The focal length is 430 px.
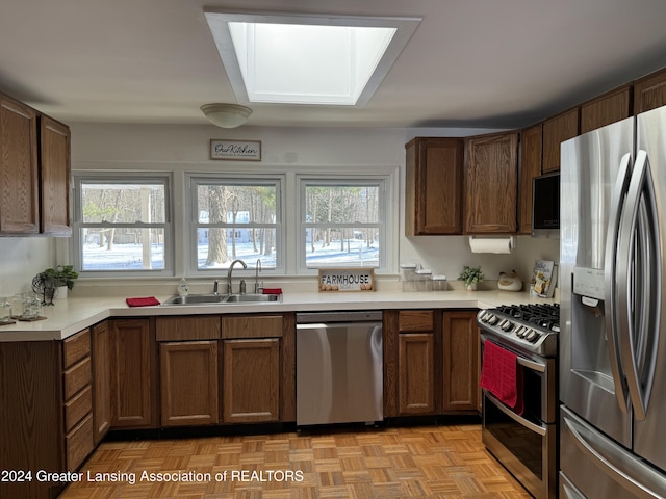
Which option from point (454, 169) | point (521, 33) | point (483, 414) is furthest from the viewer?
point (454, 169)

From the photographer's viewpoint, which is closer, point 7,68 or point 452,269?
point 7,68

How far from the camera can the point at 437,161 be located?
3400 mm

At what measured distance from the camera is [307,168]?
11.8ft

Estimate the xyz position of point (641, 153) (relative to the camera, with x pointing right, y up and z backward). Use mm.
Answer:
(1063, 332, -1487)

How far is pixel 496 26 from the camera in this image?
1.83 m

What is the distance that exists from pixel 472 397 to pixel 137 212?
2.98 metres

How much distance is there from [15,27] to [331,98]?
1.69 metres

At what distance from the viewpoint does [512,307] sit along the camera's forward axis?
2.74 meters

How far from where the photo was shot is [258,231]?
365cm

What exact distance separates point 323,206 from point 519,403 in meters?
2.14

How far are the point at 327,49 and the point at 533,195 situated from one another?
5.62 ft

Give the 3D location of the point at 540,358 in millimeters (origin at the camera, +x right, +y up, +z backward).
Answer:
(1039, -544, -2160)

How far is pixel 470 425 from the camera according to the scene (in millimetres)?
3146

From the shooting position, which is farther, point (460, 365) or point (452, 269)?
point (452, 269)

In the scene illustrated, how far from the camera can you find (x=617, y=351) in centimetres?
156

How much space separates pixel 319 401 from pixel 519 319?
4.71 feet

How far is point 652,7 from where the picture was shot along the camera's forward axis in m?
1.69

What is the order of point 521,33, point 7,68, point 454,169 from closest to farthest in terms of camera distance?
point 521,33 < point 7,68 < point 454,169

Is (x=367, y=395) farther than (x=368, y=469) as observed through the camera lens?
Yes

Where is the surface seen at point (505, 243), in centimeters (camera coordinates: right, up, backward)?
(133, 4, -334)

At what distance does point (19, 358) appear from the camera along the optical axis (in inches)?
87.4

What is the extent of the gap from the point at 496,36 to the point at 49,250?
11.2 feet
